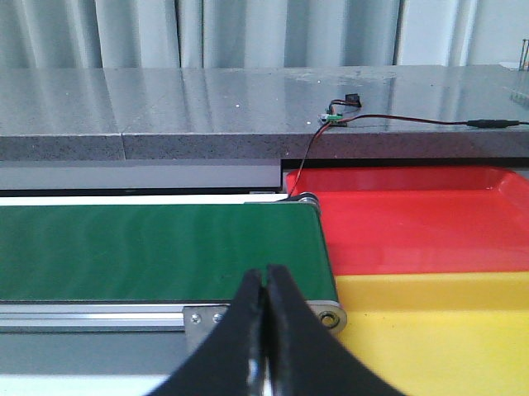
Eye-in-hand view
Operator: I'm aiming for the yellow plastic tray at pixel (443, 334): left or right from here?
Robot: Going by the photo, right.
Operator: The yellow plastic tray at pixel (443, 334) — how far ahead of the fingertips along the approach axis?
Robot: About 183 mm along the axis.
